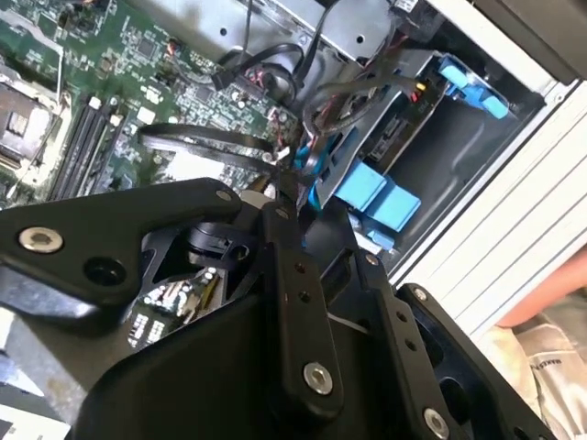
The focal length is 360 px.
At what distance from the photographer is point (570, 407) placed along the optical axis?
535 millimetres

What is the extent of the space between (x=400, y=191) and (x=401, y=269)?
5.3cm

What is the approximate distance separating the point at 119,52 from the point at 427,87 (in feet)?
0.845

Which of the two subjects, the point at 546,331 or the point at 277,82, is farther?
the point at 546,331

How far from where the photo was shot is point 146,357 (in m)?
0.061

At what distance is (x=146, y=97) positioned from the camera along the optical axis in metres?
0.324

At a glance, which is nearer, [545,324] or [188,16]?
[188,16]

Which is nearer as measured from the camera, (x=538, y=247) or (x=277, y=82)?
(x=277, y=82)

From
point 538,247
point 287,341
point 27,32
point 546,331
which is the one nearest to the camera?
point 287,341

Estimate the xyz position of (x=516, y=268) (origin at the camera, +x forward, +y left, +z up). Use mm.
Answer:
(451, -281, -61)

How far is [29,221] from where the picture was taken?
0.067 meters

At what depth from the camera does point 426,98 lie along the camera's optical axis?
0.200 m

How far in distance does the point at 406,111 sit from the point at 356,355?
0.166 meters

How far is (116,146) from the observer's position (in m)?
0.341

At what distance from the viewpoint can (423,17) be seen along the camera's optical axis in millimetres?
197

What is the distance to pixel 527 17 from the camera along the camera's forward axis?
17.5 centimetres

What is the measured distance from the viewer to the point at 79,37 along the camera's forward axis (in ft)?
0.990

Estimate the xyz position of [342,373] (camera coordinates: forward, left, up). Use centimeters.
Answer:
(7.6, -1.1, -3.2)

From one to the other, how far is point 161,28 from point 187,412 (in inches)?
12.81

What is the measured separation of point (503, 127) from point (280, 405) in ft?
0.746

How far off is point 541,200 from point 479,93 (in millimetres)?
266

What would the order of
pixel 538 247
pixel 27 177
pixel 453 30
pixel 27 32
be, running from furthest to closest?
pixel 538 247 > pixel 27 177 > pixel 27 32 > pixel 453 30

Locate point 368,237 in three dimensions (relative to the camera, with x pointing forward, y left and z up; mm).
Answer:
(245, -51, -13)
